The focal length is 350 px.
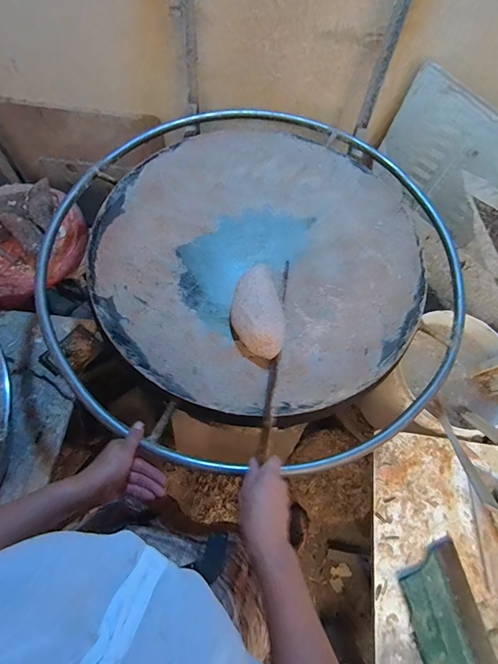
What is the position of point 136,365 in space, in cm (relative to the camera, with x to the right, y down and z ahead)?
(-18.5, 5.6, 58.4)

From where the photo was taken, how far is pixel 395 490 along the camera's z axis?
698 mm

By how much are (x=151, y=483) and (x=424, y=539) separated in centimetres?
52.3

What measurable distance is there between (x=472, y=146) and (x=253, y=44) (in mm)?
560

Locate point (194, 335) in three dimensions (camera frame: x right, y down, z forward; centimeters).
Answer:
(-9.4, 0.7, 60.6)

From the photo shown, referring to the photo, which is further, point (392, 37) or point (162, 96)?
point (162, 96)

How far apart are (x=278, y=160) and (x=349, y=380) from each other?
0.50m

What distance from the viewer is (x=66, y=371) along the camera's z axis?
57.4cm

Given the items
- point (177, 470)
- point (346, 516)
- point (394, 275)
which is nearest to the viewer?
point (394, 275)

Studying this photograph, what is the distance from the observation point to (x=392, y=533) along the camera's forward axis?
66.9 centimetres

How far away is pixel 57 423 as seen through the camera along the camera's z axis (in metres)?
0.75

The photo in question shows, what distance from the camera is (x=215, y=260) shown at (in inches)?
26.19

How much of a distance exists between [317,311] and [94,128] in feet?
3.09

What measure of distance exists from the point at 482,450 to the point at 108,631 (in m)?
0.77

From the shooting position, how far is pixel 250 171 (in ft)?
2.48

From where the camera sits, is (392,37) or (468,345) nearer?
(392,37)

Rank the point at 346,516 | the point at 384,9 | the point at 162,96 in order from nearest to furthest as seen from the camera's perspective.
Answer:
the point at 384,9
the point at 162,96
the point at 346,516

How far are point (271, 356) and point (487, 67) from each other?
0.86 meters

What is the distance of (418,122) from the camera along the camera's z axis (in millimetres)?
878

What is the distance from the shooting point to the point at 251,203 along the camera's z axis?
0.72m

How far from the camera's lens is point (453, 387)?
84.2cm

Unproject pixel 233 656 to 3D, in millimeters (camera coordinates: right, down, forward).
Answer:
(-12, 242, 263)

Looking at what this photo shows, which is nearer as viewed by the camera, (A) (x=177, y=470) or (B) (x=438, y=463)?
(B) (x=438, y=463)
